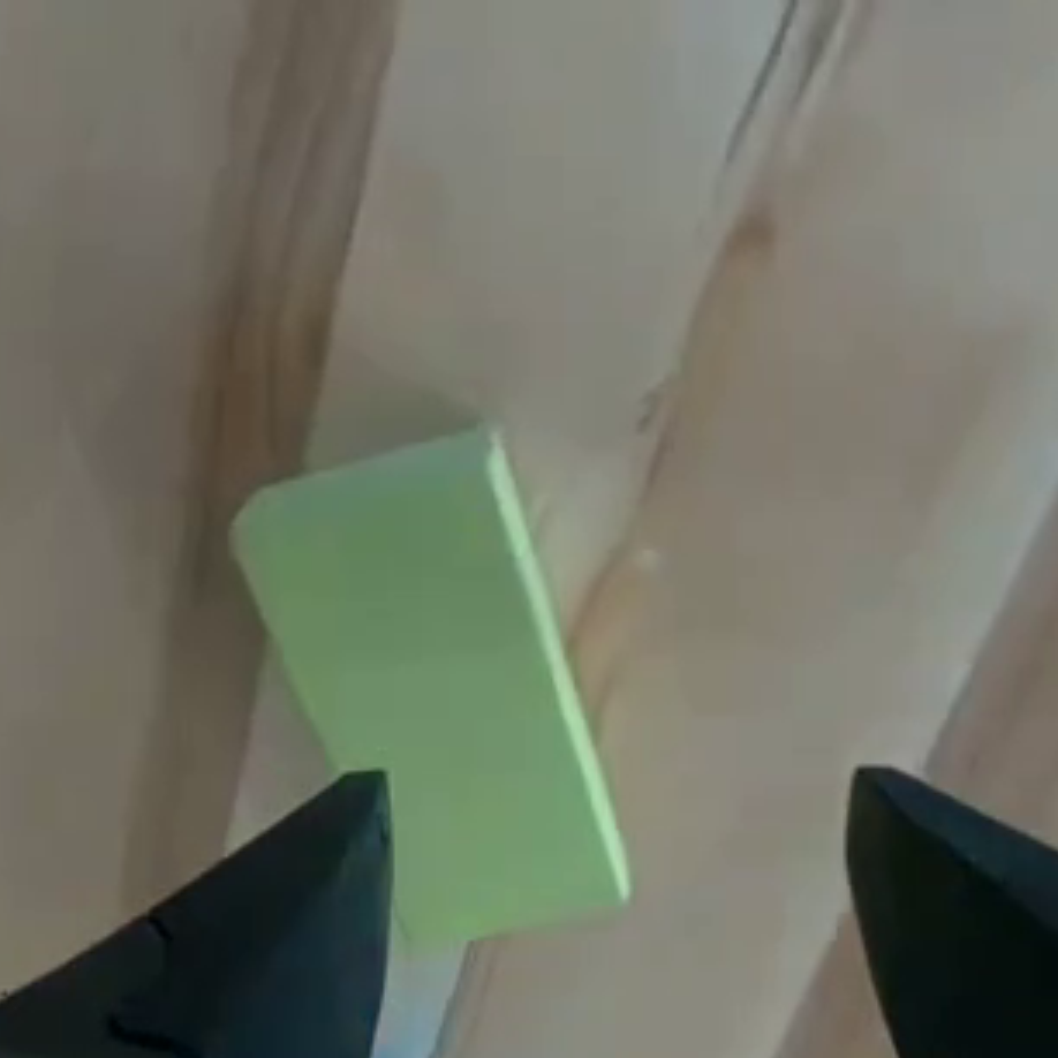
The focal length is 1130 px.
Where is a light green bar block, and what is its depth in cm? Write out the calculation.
Position in the image: (433, 675)
Opposite edges: (317, 735), (565, 660)
Apparent size = √((565 - 317)² + (735 - 660)²) = 259 px
Actual size ≈ 2.9 cm
Depth = focal length · actual size / apparent size = 1130 · 2.9 / 259 = 12.7 cm
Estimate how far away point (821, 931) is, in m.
0.16
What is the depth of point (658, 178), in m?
0.12
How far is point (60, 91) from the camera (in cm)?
11.0
